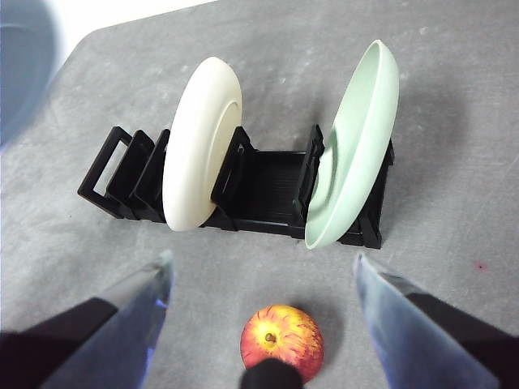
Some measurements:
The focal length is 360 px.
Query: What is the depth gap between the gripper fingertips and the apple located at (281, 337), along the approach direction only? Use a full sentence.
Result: The approach depth from the fingertips to the apple located at (281, 337) is about 13.4 cm.
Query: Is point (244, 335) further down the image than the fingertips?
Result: Yes.
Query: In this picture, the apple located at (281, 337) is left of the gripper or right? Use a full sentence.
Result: With respect to the fingers, the apple located at (281, 337) is located on the right.
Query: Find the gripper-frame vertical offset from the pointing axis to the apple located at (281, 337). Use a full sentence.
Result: The up/down offset of the apple located at (281, 337) from the tool axis, in the end effector's frame, is 15.8 cm down.
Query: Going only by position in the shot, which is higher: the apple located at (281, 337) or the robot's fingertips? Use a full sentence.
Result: In the shot, the robot's fingertips appear higher than the apple located at (281, 337).
